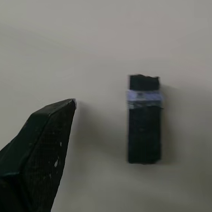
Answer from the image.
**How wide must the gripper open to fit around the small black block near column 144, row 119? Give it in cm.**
1.4cm

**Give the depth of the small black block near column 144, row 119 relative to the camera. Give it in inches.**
3.6in

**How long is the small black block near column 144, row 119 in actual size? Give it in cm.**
3.7cm

